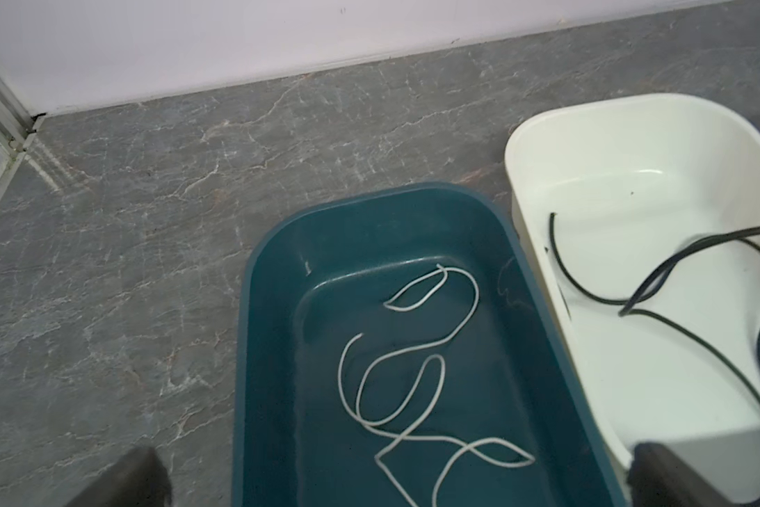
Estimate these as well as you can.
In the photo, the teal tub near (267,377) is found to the left of the gripper.
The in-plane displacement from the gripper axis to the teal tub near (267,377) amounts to 7 cm to the left and 11 cm down.
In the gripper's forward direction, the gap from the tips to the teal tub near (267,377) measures 14 cm.
